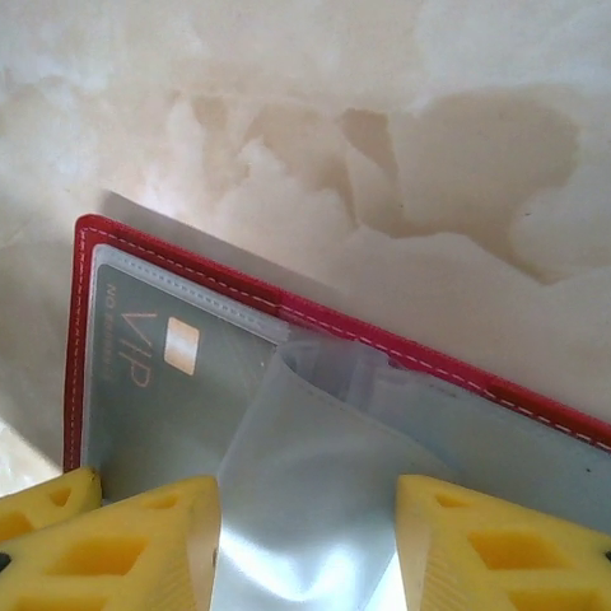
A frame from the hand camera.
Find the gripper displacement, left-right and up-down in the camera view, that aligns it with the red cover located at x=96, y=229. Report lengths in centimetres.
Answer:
left 5.4, up 3.5
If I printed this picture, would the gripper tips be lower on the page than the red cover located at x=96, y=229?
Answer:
yes
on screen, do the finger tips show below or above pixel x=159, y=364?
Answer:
below
